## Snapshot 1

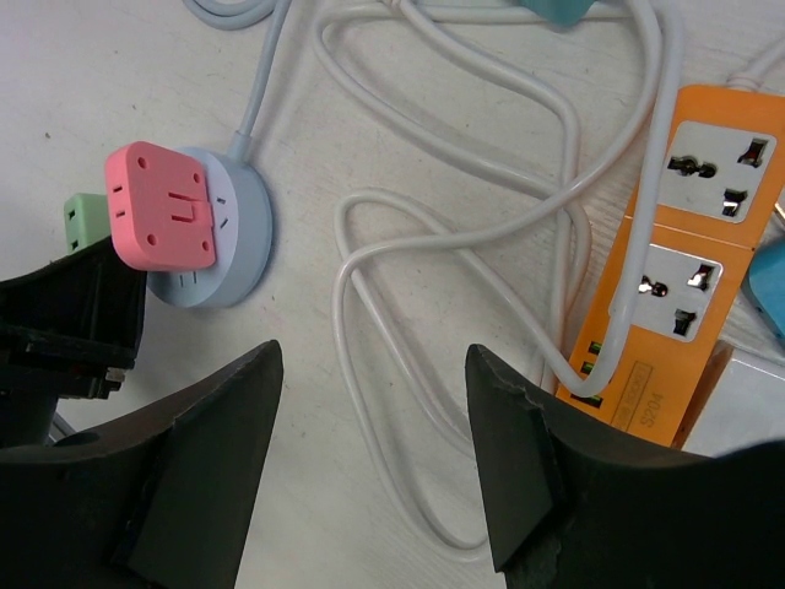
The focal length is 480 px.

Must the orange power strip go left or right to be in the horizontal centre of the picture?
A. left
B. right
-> A
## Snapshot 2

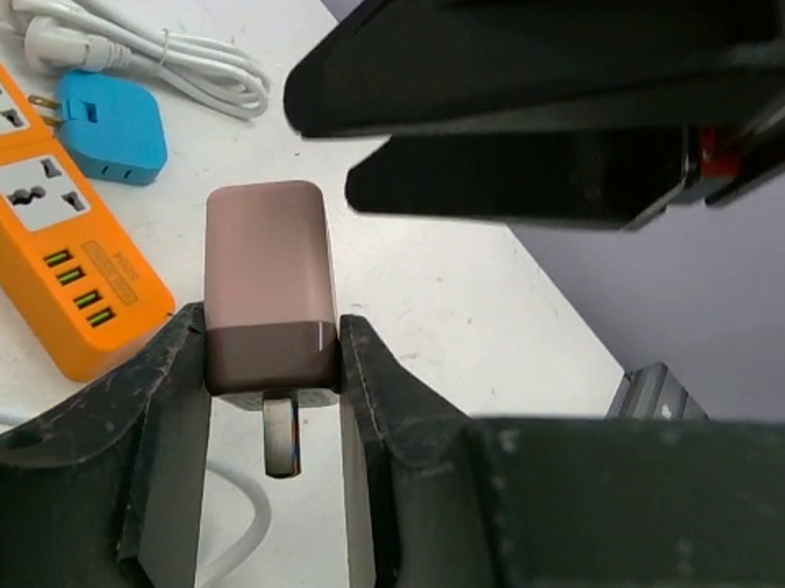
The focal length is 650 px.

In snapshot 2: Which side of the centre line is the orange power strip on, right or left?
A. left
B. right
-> A
